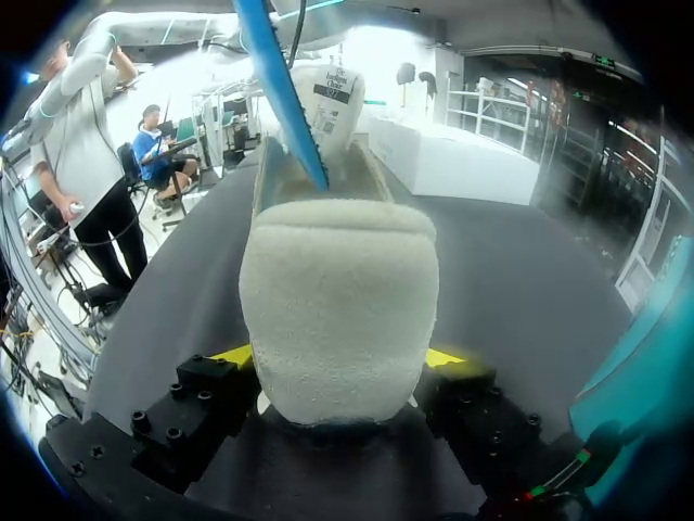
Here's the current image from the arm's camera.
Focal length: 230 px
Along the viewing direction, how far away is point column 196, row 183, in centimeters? Looks like 171.5 cm.
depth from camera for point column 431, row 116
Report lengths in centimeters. The depth is 376.8 cm.
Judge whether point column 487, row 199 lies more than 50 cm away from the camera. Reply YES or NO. NO
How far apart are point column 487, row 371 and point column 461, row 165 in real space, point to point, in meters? Just about 0.341 m.
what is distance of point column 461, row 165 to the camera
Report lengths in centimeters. I'd say 30.7 cm.
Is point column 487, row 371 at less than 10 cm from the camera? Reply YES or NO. YES
